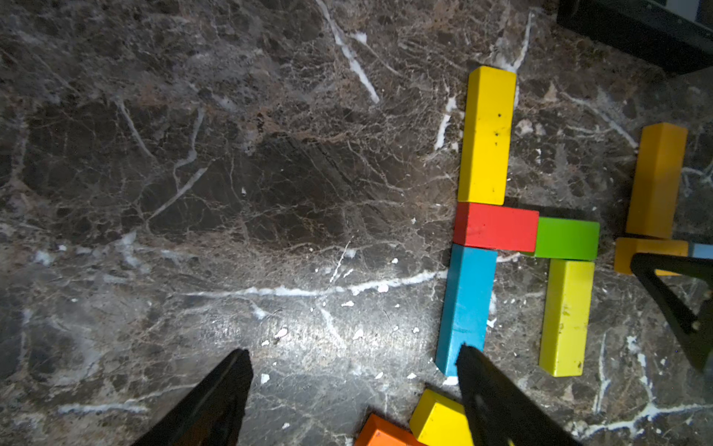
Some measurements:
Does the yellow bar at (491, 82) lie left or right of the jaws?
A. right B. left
A
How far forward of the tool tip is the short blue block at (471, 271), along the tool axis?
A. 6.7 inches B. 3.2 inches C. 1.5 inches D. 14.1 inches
B
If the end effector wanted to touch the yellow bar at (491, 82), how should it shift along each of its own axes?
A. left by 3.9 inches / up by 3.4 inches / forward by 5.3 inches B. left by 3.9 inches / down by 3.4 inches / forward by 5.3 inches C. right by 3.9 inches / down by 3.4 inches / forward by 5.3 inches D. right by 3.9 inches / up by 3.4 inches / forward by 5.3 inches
D
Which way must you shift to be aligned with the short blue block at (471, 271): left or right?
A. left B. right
B
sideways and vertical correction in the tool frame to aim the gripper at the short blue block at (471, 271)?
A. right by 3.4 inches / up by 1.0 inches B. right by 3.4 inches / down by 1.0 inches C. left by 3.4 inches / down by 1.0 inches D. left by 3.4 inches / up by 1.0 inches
B
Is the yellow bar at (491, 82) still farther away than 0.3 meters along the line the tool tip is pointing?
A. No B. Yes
A
